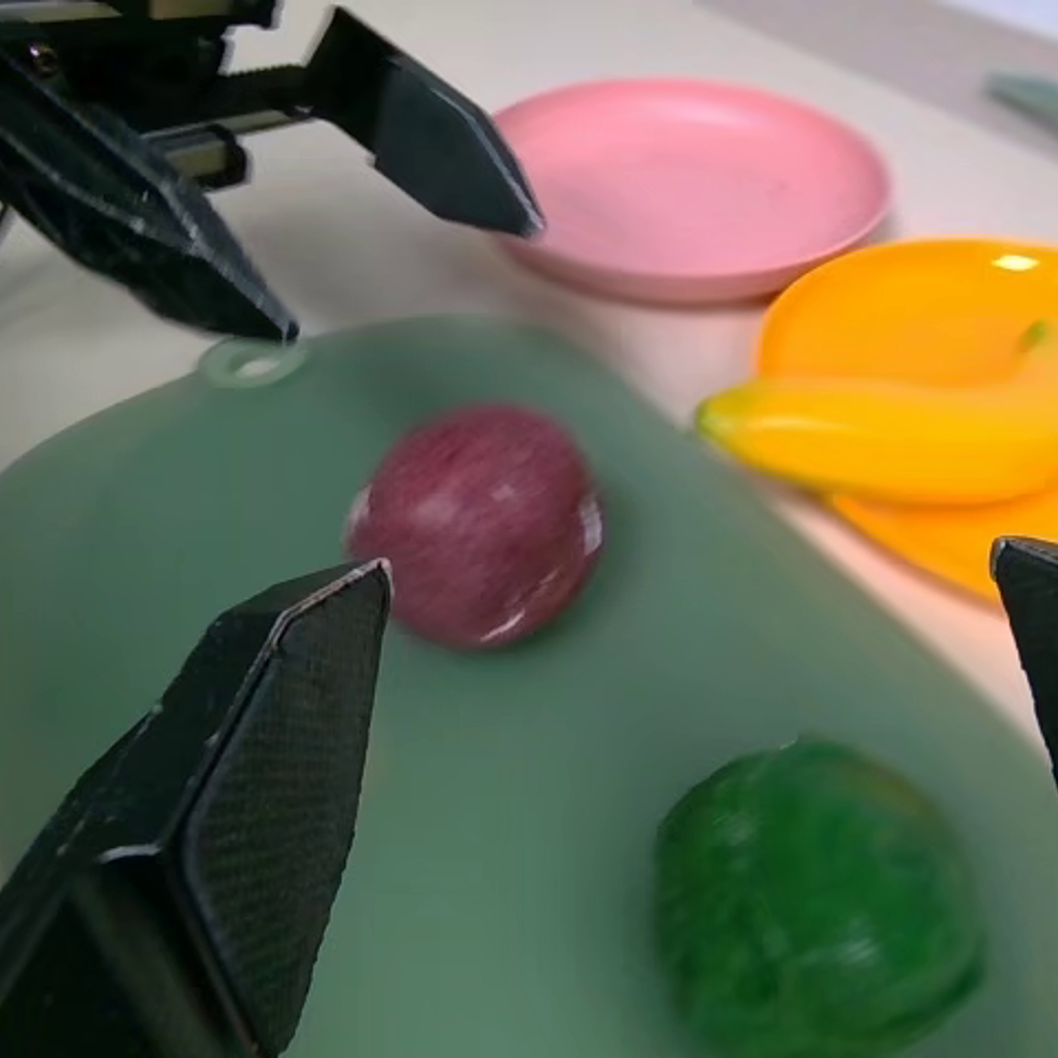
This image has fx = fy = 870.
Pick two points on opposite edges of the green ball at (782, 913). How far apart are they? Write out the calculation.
Real size ≈ 5.5 cm
Edges: (658, 949), (965, 861)
Apparent size = √((965 - 658)² + (949 - 861)²) = 319 px
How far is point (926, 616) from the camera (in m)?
0.242
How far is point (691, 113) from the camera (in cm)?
45.9
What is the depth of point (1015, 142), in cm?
48.1
